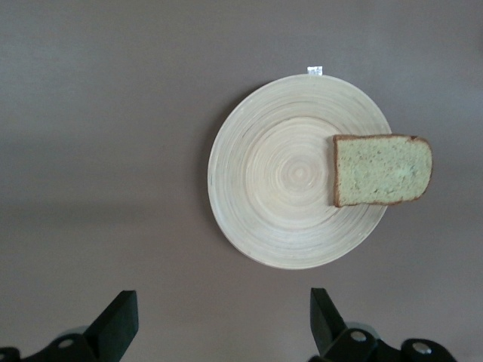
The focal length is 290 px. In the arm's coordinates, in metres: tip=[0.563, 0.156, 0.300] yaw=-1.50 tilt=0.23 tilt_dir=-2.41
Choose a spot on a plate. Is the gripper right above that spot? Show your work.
Plate: pixel (270, 165)
Going straight down, the gripper lands at: (209, 178)
Error right in the picture: about 0.098 m
Error up in the picture: about 0.007 m
Picture right, in the arm's axes = (cos(yaw), sin(yaw)) = (cos(-1.50), sin(-1.50)) = (0.071, -0.997)
Picture up, in the arm's axes = (-sin(yaw), cos(yaw)) = (0.997, 0.071)
Move = error right * picture right + error up * picture up = 0.098 * (0.071, -0.997) + 0.007 * (0.997, 0.071) = (0.014, -0.097) m
Goal = tip + move = (0.563, 0.156) + (0.014, -0.097) = (0.577, 0.059) m
Distance to move = sqrt(0.014^2 + (-0.097)^2) = 0.098 m
Lined up (within 0.02 m)? 0.098 >= 0.02, so no
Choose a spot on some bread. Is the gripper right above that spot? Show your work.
Bread: pixel (381, 169)
Going straight down, the gripper lands at: (209, 178)
Error right in the picture: about 0.264 m
Error up in the picture: about 0.000 m
Picture right, in the arm's axes = (cos(yaw), sin(yaw)) = (cos(-1.50), sin(-1.50)) = (0.071, -0.997)
Picture up, in the arm's axes = (-sin(yaw), cos(yaw)) = (0.997, 0.071)
Move = error right * picture right + error up * picture up = 0.264 * (0.071, -0.997) + 0.000 * (0.997, 0.071) = (0.019, -0.263) m
Goal = tip + move = (0.563, 0.156) + (0.019, -0.263) = (0.582, -0.107) m
Distance to move = sqrt(0.019^2 + (-0.263)^2) = 0.264 m
Lined up (within 0.02 m)? 0.264 >= 0.02, so no
